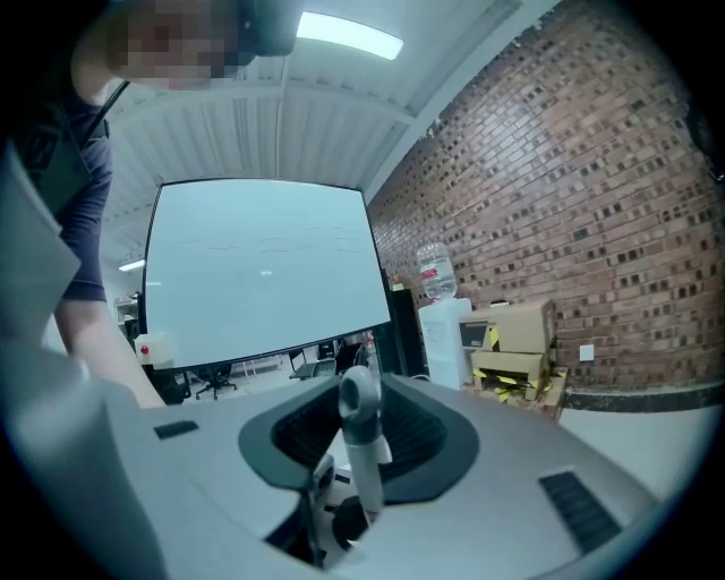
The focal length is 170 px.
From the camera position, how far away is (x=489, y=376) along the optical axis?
0.748 meters

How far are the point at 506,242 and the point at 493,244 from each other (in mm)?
101

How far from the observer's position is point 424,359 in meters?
1.807

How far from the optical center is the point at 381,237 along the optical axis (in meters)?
2.334

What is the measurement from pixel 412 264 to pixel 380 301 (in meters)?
1.050

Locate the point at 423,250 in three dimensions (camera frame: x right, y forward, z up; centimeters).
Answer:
(49.0, 127.7, 28.5)

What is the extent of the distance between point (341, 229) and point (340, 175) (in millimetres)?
1953

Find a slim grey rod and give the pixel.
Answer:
(365,459)

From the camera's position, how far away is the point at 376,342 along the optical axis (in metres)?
1.986

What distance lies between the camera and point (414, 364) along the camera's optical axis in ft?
5.754

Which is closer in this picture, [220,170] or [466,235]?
[466,235]

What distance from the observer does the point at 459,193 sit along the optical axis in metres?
1.173

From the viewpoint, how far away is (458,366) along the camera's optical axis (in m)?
1.004

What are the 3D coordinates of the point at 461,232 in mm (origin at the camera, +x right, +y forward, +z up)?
(821, 1236, 443)

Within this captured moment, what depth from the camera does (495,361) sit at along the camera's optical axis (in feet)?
2.431

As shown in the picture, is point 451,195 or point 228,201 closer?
point 228,201

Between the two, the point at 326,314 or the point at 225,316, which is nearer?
the point at 225,316

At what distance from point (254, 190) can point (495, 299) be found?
167.8cm
